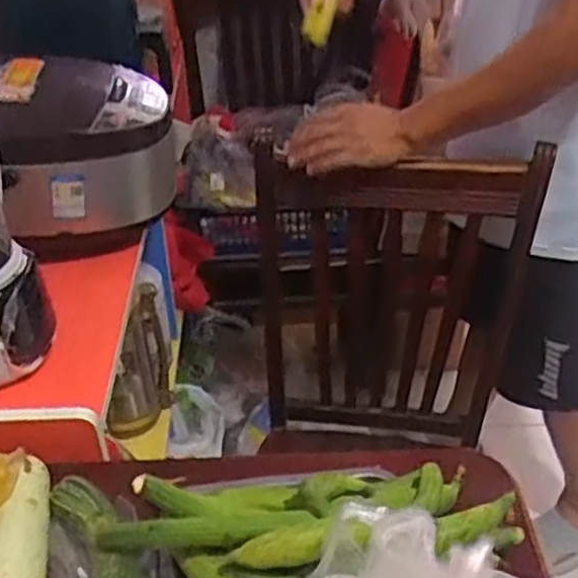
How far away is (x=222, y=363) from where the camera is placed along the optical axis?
163.6 centimetres

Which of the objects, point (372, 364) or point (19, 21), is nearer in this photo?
point (19, 21)

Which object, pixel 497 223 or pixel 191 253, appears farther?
pixel 191 253

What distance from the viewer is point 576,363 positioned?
123.5 centimetres

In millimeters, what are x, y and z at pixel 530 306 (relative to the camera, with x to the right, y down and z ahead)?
(372, 28, 1195)

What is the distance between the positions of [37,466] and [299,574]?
30.9cm

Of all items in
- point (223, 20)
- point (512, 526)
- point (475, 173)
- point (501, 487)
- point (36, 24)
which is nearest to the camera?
point (512, 526)

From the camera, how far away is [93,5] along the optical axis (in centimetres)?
129.8

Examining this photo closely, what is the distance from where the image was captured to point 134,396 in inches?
49.50

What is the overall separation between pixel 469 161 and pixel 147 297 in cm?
52.8

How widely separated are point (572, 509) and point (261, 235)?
83.9 cm

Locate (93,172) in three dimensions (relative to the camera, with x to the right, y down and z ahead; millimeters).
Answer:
(-255, -151, 995)

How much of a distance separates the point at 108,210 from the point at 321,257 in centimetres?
59.7

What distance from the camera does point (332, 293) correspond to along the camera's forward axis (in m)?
1.633

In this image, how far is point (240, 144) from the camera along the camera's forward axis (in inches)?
64.43

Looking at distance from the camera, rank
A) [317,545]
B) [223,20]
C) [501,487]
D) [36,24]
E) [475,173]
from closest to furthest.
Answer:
1. [317,545]
2. [501,487]
3. [475,173]
4. [36,24]
5. [223,20]

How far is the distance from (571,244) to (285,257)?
0.645 meters

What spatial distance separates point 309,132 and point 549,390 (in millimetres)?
598

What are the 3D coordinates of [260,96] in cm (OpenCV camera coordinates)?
(-6.9, -45.4, 184.9)

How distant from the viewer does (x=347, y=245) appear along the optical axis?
1.515 metres

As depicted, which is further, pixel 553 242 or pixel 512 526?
pixel 553 242

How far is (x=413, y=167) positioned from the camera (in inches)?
41.06

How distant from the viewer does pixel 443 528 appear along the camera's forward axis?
2.202ft
